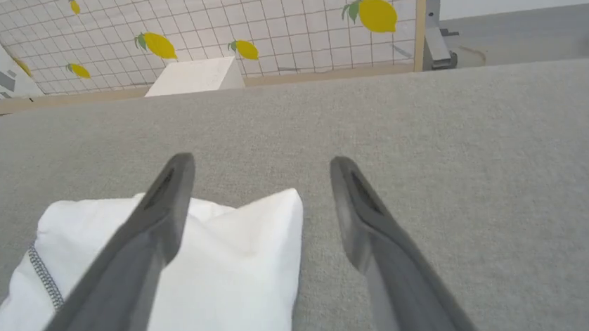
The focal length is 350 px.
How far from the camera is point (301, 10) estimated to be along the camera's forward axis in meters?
0.80

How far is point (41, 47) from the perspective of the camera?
989mm

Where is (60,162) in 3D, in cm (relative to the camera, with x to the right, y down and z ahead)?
(-26.2, -0.2, 36.1)

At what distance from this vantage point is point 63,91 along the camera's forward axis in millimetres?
1129

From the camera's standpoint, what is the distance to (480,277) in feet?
0.67

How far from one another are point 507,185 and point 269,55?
2.476ft

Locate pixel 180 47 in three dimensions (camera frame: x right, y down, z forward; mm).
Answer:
(-319, -331, 919)

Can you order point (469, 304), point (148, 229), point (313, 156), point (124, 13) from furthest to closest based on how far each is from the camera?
point (124, 13)
point (313, 156)
point (469, 304)
point (148, 229)

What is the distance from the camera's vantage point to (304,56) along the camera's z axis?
0.89 m

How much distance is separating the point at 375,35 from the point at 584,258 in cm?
71.2

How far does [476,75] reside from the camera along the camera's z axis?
34.2cm

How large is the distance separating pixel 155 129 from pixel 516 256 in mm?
330

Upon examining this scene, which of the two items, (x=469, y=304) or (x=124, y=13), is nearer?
(x=469, y=304)

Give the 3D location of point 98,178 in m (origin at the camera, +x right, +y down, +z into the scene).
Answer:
(-0.193, 0.014, 0.325)

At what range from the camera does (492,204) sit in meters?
0.23

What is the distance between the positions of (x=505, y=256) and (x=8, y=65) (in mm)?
1462

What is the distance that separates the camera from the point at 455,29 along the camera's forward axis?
3.149ft

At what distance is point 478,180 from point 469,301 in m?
0.09

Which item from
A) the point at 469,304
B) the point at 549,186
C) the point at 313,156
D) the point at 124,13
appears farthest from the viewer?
the point at 124,13

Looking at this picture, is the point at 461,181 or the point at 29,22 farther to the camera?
the point at 29,22

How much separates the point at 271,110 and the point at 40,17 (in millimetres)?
987

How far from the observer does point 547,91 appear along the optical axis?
0.30 metres

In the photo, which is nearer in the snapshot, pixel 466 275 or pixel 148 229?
pixel 148 229
